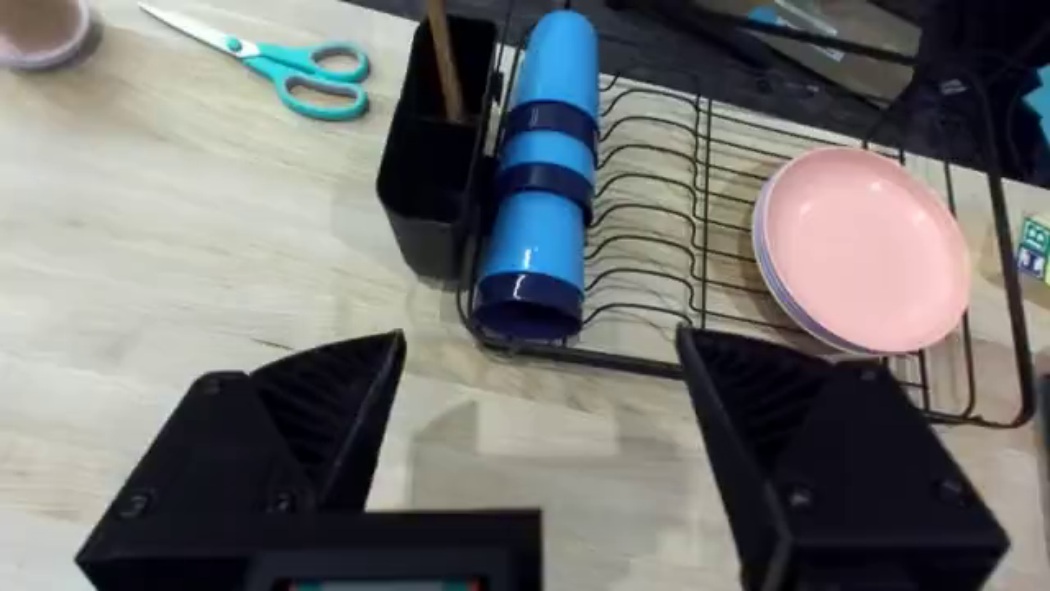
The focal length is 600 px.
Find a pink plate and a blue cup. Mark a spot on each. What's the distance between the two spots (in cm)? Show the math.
Pink plate: at (865, 245), depth ≈ 49.8 cm
Blue cup: at (530, 286), depth ≈ 37.7 cm
Offset in the image plane ≈ 28.0 cm
Depth offset = 49.8 − 37.7 = 12.1 cm
Total distance = √(offset in the image plane² + depth offset²) = √(28.0² + 12.1²) = 30.5 cm
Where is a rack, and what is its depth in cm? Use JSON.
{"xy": [691, 150], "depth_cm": 54.4}
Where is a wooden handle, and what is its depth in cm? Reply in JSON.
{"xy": [447, 51], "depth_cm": 39.6}
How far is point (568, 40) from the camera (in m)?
0.458
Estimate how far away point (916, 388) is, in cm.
49.5
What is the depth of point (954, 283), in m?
0.475
